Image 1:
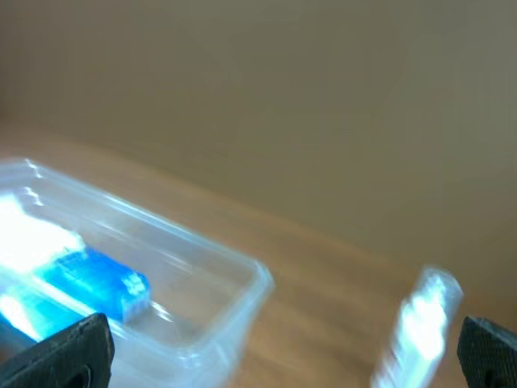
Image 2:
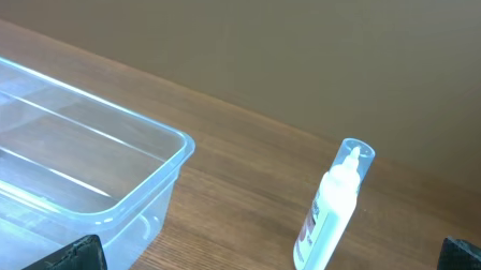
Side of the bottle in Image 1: right.
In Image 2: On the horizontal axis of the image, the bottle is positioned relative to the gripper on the right.
